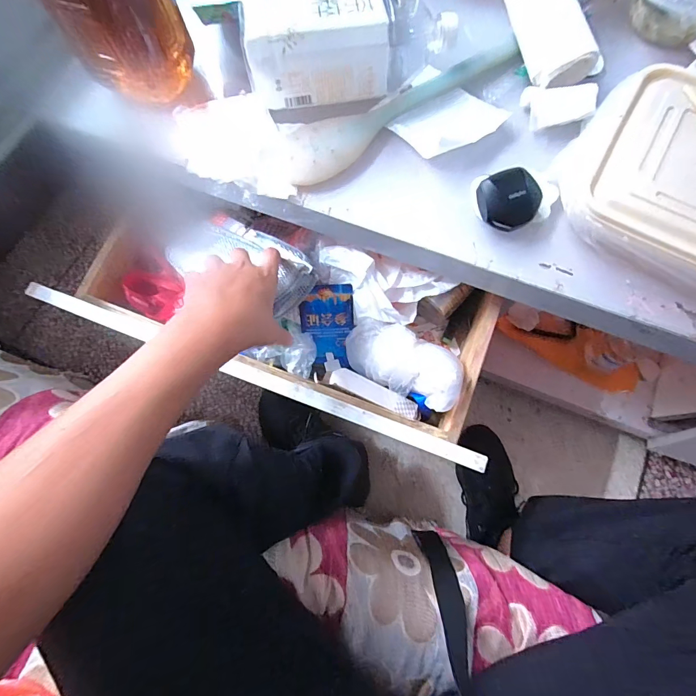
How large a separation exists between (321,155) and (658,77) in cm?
32.3

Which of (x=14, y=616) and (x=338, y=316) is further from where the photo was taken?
(x=338, y=316)

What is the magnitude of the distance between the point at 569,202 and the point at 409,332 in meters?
0.199

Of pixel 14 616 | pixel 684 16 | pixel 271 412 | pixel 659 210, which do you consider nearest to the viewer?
pixel 14 616

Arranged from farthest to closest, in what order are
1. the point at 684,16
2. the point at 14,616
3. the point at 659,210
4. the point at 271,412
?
the point at 271,412, the point at 684,16, the point at 659,210, the point at 14,616

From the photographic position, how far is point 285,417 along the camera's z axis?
65.8 centimetres

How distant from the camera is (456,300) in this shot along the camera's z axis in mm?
464

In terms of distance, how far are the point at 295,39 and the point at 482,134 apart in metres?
0.195

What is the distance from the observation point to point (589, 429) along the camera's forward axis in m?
0.708

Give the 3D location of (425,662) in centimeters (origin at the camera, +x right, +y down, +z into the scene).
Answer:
(7.9, 31.9, 37.3)

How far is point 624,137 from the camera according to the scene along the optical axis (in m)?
0.330

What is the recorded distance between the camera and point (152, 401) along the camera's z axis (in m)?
0.231

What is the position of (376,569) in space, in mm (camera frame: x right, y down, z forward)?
(31, 245, 407)

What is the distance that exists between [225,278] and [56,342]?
2.208 ft

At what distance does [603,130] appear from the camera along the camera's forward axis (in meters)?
0.337

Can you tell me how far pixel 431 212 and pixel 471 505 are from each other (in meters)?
0.490

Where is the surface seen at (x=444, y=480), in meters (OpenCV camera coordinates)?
(0.176, 0.243, 0.676)

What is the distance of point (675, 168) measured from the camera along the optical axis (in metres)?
0.314

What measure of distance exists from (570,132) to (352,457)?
470 mm

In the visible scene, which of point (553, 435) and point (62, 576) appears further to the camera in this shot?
point (553, 435)

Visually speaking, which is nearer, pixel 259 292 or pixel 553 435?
pixel 259 292

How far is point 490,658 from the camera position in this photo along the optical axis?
37.8 cm

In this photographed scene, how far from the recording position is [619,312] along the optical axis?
335 millimetres
